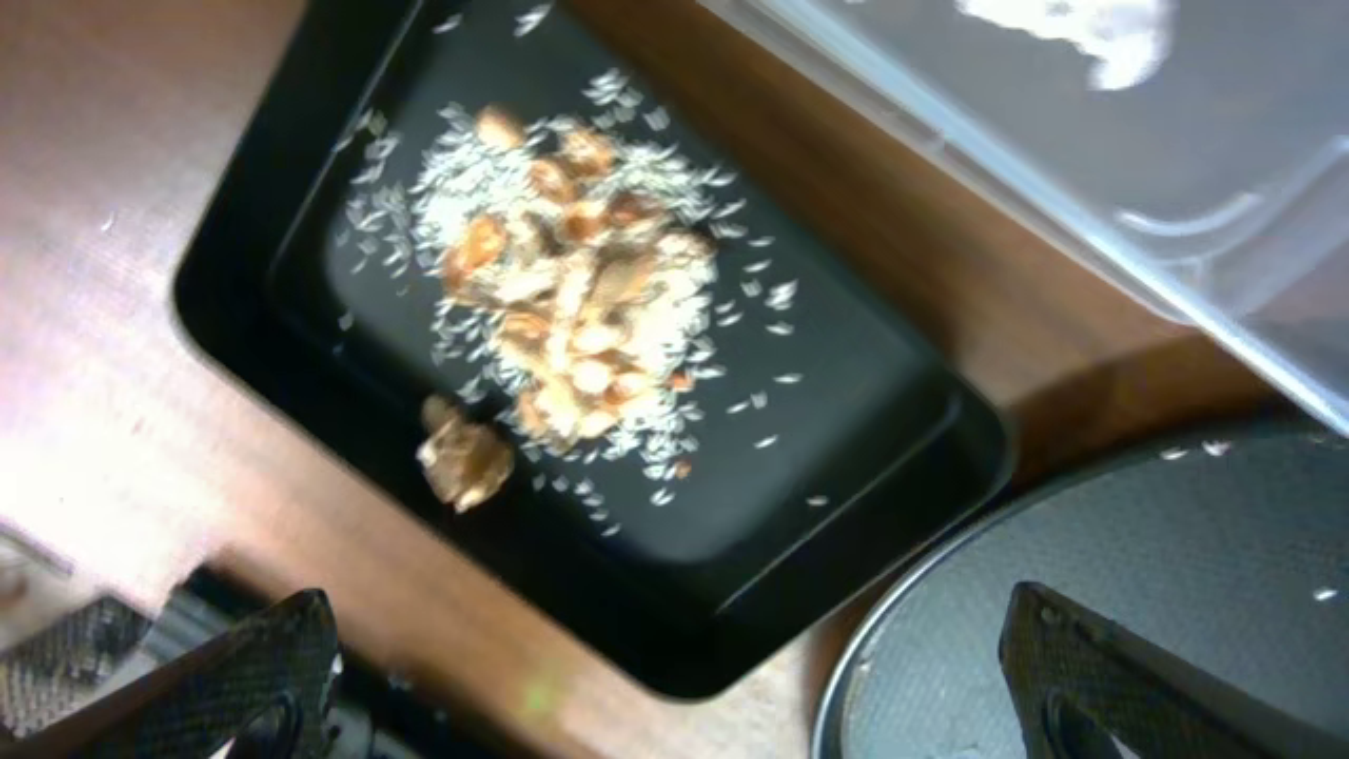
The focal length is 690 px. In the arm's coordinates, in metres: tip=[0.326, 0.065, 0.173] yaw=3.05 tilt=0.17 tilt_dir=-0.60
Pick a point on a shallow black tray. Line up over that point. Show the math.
Shallow black tray: at (253, 251)
Where the gripper would land: (745, 301)
Gap right in the picture: about -0.195 m
Gap up in the picture: about 0.013 m
Picture right, in the arm's axes = (cos(yaw), sin(yaw)) = (cos(3.05), sin(3.05)) = (-0.996, 0.091)
Picture up, in the arm's axes = (-sin(yaw), cos(yaw)) = (-0.091, -0.996)
Move = gap right * picture right + gap up * picture up = -0.195 * (-0.996, 0.091) + 0.013 * (-0.091, -0.996) = (0.193, -0.031) m
New position = tip + move = (0.326, 0.065) + (0.193, -0.031) = (0.519, 0.034) m
Length of the move = sqrt(0.193^2 + (-0.031)^2) = 0.195 m
Lined up to begin with (within 0.02 m)? 0.195 >= 0.02, so no
